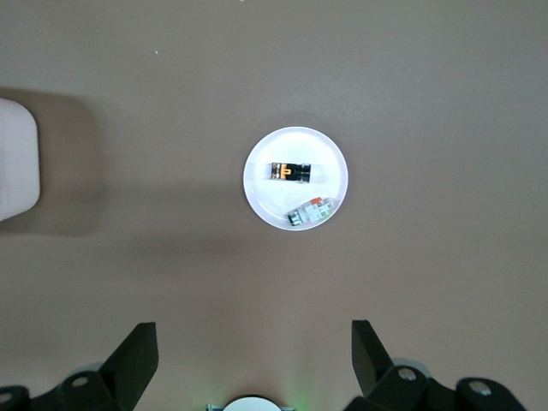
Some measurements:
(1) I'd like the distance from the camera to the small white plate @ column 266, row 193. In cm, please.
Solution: 60.5 cm
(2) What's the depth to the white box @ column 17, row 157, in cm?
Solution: 52.5 cm
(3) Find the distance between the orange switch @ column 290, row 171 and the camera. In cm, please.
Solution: 56.7 cm
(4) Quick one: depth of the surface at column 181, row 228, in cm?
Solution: 62.0 cm
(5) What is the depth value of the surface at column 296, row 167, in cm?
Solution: 56.8 cm
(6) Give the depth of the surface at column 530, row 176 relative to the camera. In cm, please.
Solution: 60.0 cm
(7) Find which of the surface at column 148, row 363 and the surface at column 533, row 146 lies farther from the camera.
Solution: the surface at column 533, row 146
